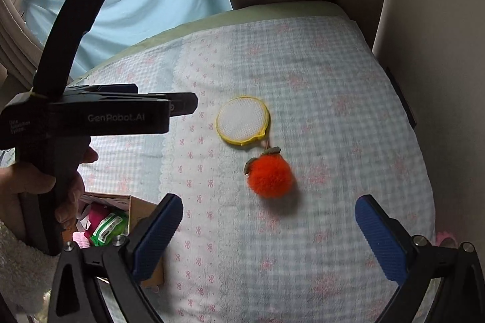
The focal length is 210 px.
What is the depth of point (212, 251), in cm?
31.3
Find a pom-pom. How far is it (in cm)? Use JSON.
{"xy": [271, 178], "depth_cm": 29.5}
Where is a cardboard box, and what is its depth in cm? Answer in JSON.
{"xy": [141, 210], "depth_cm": 29.3}
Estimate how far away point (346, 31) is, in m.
0.479
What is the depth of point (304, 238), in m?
0.299
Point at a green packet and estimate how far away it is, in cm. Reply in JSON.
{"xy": [108, 227], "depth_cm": 29.9}
